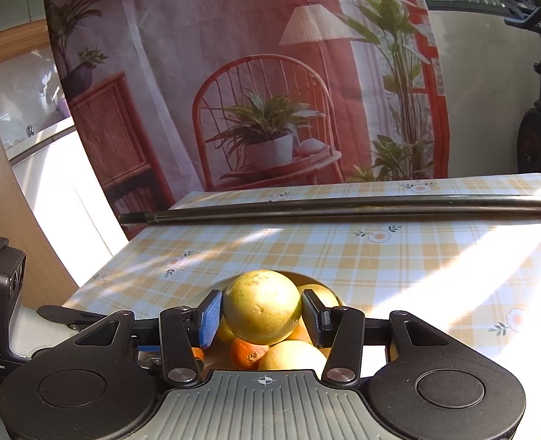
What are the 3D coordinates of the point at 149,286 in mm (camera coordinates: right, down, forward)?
(-189, 102, 383)

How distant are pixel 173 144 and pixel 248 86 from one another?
0.863 ft

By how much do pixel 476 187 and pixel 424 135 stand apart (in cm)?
54.6

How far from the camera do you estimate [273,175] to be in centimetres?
79.8

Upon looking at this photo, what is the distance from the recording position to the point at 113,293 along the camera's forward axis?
0.39 meters

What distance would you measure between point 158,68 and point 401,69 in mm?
752

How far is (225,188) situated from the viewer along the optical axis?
799 millimetres

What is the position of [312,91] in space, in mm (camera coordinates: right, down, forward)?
(122, -372, 715)

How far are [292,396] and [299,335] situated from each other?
0.525 ft

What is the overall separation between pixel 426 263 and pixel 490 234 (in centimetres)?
11.7

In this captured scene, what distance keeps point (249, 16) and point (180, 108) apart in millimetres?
326

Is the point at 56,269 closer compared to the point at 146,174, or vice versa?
the point at 146,174

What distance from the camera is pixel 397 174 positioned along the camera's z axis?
2.901 feet

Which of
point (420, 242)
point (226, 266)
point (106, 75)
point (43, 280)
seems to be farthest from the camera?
point (43, 280)

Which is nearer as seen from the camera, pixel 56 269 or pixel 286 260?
pixel 286 260

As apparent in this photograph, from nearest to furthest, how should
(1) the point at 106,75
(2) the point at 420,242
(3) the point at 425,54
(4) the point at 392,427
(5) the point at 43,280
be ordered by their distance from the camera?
(4) the point at 392,427 < (2) the point at 420,242 < (1) the point at 106,75 < (3) the point at 425,54 < (5) the point at 43,280

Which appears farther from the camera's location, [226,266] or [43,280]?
[43,280]

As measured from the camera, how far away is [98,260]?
3.803 ft

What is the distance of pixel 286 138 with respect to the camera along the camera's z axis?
0.76 m

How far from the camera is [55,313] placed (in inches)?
7.14

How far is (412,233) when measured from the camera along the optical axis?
0.33m

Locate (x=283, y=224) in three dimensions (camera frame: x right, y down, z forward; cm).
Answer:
(2.1, 0.8, 44.2)

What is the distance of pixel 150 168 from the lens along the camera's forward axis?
0.71 meters
